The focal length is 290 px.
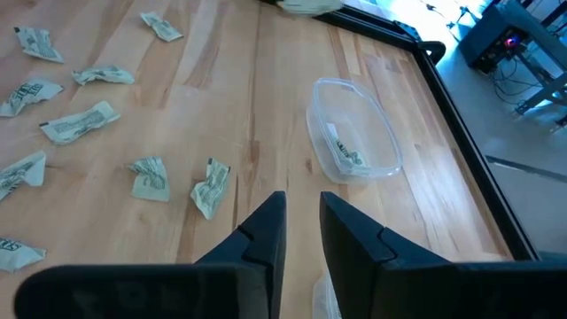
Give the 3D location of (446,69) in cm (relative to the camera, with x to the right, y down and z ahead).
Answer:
(162.6, -86.8, 283.2)

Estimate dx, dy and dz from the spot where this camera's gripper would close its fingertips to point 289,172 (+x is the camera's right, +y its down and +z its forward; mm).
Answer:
(-2, -2, 217)

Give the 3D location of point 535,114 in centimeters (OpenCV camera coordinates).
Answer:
(254.4, -42.6, 285.9)

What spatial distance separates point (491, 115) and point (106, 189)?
3099mm

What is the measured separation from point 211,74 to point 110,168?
179mm

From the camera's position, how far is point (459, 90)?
2.639m

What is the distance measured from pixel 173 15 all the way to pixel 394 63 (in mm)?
415

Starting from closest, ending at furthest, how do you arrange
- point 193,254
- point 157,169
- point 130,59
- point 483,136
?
1. point 193,254
2. point 157,169
3. point 130,59
4. point 483,136

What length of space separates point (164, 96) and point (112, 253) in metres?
0.181

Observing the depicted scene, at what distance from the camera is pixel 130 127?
29.2 centimetres

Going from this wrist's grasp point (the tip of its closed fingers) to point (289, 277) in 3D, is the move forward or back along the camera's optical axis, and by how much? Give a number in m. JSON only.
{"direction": "forward", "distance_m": 0.146}

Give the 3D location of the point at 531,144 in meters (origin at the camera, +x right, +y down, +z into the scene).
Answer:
(2.157, -0.108, 2.467)

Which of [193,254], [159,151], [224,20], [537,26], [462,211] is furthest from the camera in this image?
[537,26]

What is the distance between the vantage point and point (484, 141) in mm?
2234

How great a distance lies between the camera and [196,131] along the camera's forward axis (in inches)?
12.44

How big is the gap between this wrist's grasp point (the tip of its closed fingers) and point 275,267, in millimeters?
45

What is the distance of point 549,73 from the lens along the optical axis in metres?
2.764

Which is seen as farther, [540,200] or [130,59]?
[540,200]

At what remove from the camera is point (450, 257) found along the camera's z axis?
329mm

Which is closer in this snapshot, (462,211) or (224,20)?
(462,211)

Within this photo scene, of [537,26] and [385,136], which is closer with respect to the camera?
[385,136]

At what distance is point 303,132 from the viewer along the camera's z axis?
37.2cm

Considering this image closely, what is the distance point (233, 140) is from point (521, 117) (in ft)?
11.114

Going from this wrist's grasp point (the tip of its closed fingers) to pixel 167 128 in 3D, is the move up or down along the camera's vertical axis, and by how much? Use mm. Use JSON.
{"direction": "up", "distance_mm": 49}

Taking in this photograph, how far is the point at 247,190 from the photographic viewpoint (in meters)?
0.294

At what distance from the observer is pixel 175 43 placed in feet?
1.283

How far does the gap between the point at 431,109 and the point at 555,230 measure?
6.977ft
